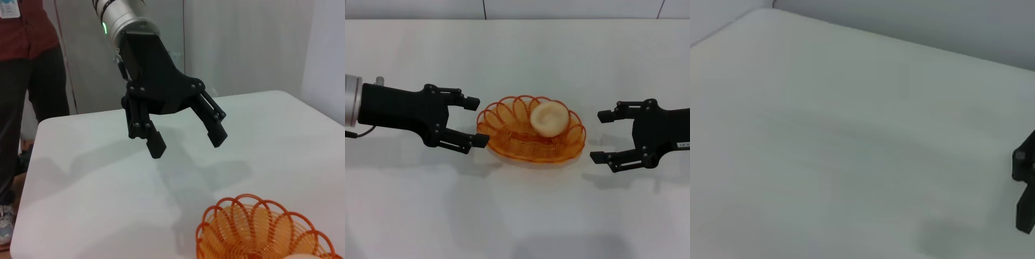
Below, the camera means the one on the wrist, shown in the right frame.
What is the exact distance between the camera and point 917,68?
0.840 meters

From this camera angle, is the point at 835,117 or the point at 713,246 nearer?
the point at 713,246

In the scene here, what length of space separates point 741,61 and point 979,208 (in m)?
0.321

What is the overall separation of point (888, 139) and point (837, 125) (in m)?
0.049

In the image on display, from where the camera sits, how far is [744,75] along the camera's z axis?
2.436 feet

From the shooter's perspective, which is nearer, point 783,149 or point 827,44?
point 783,149

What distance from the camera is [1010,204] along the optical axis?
597mm

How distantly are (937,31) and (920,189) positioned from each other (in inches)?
15.17

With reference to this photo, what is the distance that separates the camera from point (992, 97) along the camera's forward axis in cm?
79.9

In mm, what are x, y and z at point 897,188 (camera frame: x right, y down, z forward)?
(28, 48, 591)

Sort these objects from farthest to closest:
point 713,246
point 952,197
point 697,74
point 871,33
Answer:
point 871,33 → point 697,74 → point 952,197 → point 713,246

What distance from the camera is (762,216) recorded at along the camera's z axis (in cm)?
52.3

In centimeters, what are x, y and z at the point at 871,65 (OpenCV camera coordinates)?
(1.1, -7.3, 82.8)

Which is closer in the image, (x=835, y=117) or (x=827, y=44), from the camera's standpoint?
(x=835, y=117)

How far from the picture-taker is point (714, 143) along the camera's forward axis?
1.989 ft

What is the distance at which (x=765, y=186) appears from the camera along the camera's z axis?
22.03 inches

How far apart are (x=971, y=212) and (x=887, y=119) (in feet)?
0.530

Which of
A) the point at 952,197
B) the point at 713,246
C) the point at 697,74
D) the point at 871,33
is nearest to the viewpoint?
the point at 713,246

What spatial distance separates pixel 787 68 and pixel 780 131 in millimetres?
148

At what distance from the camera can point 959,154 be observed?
2.172 ft

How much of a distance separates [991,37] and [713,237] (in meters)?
0.538

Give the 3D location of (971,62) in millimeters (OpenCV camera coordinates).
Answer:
(132, -81, 886)

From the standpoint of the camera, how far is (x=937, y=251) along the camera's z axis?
520 mm
